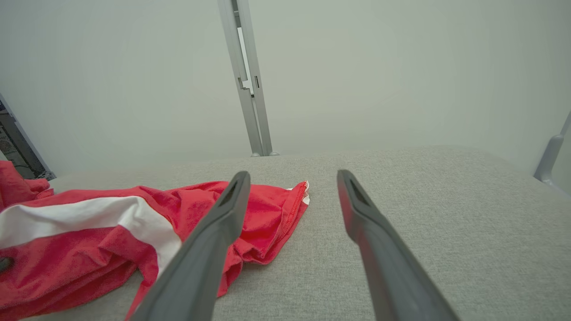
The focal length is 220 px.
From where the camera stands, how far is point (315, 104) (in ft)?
2.296

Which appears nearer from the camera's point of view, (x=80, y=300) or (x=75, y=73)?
(x=80, y=300)

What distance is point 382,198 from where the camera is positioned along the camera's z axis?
0.301 metres

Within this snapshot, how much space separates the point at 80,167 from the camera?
926mm

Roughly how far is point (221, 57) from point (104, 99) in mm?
469

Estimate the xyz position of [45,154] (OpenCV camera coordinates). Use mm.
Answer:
(-1043, -21, 913)

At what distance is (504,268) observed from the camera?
198 millimetres

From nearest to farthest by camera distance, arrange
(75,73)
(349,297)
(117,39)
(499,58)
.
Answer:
(349,297), (499,58), (117,39), (75,73)

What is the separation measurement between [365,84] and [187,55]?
21.50 inches

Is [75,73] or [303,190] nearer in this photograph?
[303,190]

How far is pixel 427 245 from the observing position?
229 millimetres

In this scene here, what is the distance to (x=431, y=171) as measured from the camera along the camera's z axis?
35.1cm

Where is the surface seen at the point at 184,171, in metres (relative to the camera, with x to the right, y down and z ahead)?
(-0.205, 0.026, 0.451)

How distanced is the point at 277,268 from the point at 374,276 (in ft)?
0.590

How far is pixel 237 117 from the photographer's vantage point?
0.747 meters

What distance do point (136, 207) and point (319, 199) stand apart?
21.8cm

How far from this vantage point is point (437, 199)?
29.0cm

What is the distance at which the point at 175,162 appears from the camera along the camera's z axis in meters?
0.857

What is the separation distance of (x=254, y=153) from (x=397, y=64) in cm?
53.1

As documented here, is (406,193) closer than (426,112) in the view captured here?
Yes

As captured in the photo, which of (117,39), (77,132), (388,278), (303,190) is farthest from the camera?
(77,132)

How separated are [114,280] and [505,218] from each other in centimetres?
44.2

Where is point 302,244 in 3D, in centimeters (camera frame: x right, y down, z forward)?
(2.1, 9.6, 24.7)
